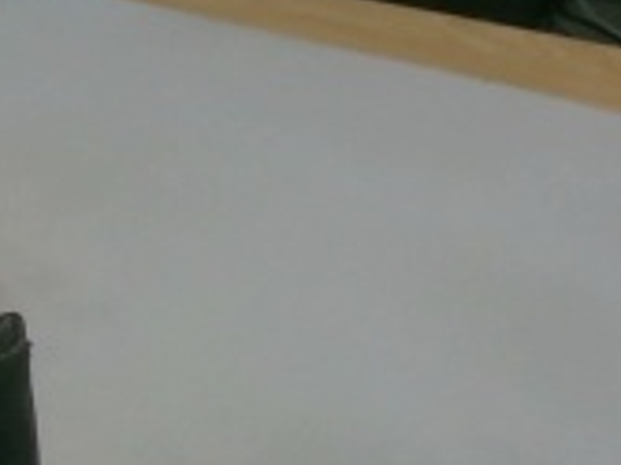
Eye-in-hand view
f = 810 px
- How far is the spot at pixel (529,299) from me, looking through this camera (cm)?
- 29.7 centimeters
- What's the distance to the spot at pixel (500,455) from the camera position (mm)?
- 245 millimeters
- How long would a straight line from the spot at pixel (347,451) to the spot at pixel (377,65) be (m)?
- 0.262 meters
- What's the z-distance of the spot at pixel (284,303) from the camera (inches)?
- 12.4 inches
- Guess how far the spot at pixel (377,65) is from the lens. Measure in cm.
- 46.0 centimeters
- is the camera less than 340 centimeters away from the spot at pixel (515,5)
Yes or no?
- yes
